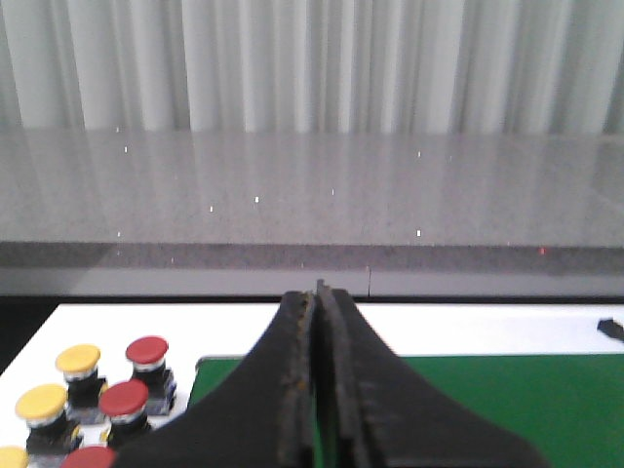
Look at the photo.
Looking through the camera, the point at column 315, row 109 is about 115.4 cm away.
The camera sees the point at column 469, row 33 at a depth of 109.7 cm.
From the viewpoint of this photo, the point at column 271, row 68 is 111.7 cm away.
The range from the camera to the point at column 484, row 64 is 112.2 cm.
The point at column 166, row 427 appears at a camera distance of 6.2 cm.
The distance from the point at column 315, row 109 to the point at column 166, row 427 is 112.7 cm.
